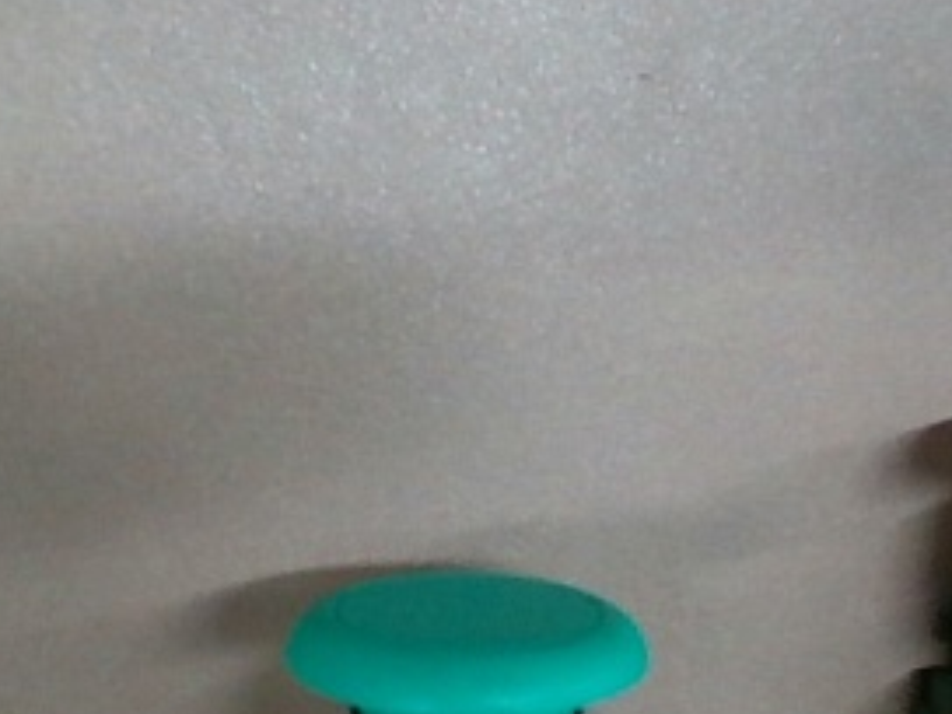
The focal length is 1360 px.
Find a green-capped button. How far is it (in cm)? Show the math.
Position in the image: (470, 670)
Endpoints: (292, 668), (645, 668)
Span in the image = 645 - 292 = 353 px
Physical span: about 3.6 cm
Distance = focal length * physical span / span in the image = 1360 * 3.6 / 353 = 13.9 cm
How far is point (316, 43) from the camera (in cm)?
15.2
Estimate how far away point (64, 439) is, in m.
0.154
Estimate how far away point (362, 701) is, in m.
0.132
